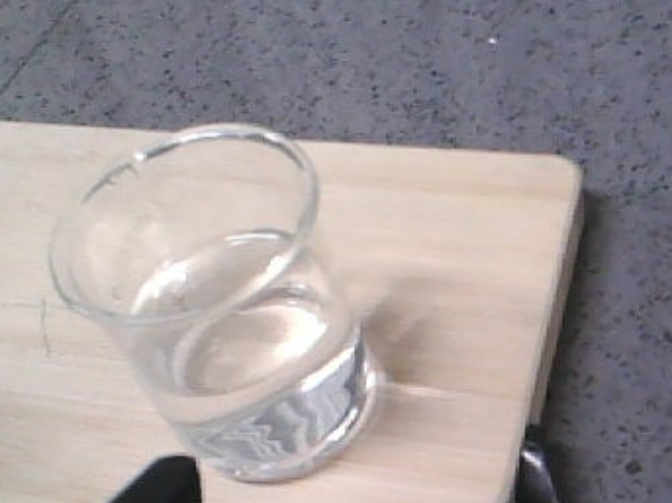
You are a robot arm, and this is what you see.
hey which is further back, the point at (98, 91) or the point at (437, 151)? point at (98, 91)
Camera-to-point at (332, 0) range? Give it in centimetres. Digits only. 36.0
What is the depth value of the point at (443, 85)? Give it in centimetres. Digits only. 31.0
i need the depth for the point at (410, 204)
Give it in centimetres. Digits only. 24.9
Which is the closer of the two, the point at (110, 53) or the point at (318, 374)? point at (318, 374)
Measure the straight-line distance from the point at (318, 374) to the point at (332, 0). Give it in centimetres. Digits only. 21.0
